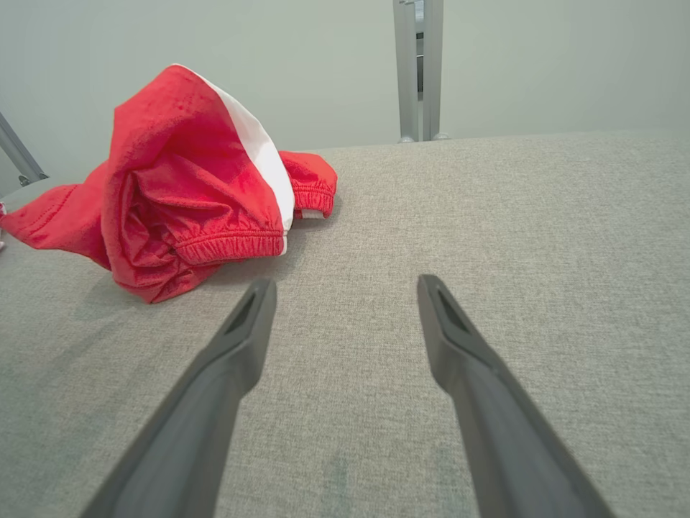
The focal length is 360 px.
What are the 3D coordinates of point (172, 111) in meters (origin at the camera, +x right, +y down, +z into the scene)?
(-0.103, -0.088, 0.206)

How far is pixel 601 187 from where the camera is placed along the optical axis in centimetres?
28.7

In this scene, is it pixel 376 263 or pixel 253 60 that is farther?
pixel 253 60

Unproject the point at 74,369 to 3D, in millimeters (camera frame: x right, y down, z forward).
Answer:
(-178, 73, 224)

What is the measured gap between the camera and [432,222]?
0.910 ft

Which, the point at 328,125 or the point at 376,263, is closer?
the point at 376,263

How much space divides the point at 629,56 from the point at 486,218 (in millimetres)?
541

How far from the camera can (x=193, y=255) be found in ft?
0.753

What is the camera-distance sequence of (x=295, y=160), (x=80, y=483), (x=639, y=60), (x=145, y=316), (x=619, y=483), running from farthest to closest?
(x=639, y=60)
(x=295, y=160)
(x=145, y=316)
(x=80, y=483)
(x=619, y=483)

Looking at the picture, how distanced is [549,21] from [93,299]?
719mm

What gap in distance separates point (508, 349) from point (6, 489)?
28.6 cm

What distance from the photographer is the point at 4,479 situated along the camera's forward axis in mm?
183

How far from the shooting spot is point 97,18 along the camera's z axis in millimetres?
641

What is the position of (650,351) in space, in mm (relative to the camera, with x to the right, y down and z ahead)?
(157, 47, 182)

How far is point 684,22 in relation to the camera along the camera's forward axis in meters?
0.517

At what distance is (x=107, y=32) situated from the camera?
656mm

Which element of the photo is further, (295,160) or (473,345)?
(295,160)

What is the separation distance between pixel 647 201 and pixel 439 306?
0.272 m

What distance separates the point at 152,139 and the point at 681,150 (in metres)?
0.439

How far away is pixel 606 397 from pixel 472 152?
0.881ft

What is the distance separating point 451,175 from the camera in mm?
330

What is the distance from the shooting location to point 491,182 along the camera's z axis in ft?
1.026

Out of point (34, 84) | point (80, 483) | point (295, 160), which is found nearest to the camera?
point (80, 483)
